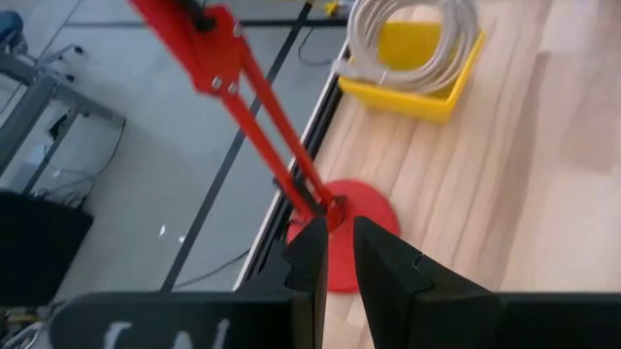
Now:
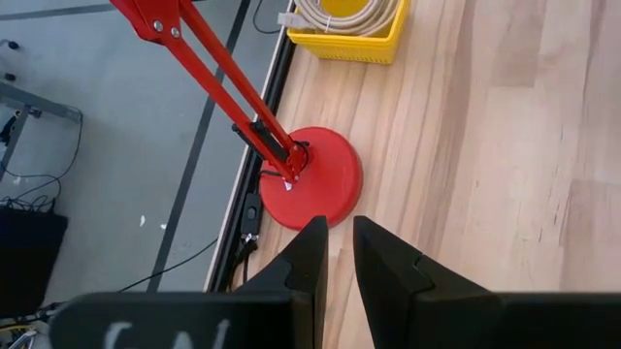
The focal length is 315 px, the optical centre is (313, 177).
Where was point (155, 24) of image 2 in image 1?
[214, 81]
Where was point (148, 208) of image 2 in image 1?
[170, 219]
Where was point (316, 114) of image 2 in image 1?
[357, 166]
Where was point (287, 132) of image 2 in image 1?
[324, 181]
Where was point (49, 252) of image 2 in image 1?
[71, 247]
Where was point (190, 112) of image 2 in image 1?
[225, 132]
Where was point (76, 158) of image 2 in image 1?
[112, 160]
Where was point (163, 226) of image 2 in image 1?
[181, 239]
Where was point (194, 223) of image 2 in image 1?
[212, 241]
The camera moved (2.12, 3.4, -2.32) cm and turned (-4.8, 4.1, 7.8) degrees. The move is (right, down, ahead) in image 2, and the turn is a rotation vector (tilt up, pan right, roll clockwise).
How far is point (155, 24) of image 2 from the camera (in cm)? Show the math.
Match in image 1: (214, 81)
Lens distortion: small
With the camera's turn undone = (214, 81) rotated by (4.8, -4.1, -7.8) degrees = (171, 65)
Parallax in y = 65 - 24 = 41 px
Pixels from centre = 65 - 177 = -112 px
Depth = (focal length × move down - pixels from centre × move ahead) / parallax = (315 × 3.4 - (-112) × (-2.32)) / 41 = (1071 - 259.84) / 41 = 811.16 / 41 = 19.8 cm
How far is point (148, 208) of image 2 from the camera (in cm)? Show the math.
Match in image 1: (170, 219)
Lens distortion: small
With the camera's turn undone = (170, 219) rotated by (4.8, -4.1, -7.8) degrees = (149, 214)
Parallax in y = 214 - 208 = 6 px, too small to triangulate
Depth ≈ 176.7 cm
